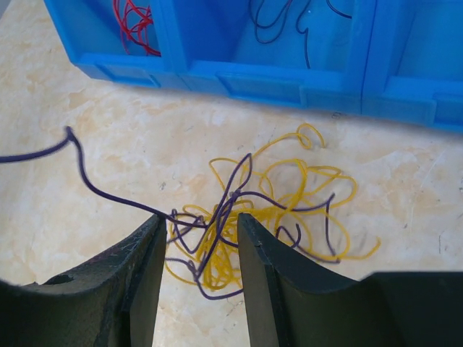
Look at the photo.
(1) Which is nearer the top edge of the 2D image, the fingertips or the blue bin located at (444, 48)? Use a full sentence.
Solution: The blue bin located at (444, 48) is nearer the top of the 2D image than the fingertips.
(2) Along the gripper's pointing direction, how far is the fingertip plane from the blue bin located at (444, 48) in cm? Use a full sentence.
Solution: The remaining forward travel before the fingers are even with the blue bin located at (444, 48) is 14.9 centimeters.
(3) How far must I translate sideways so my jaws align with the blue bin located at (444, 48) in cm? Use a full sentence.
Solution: The left/right gap between the gripper fingers and the blue bin located at (444, 48) measures 18.6 centimeters to the right.
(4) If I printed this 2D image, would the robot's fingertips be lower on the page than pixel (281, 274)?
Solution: No.
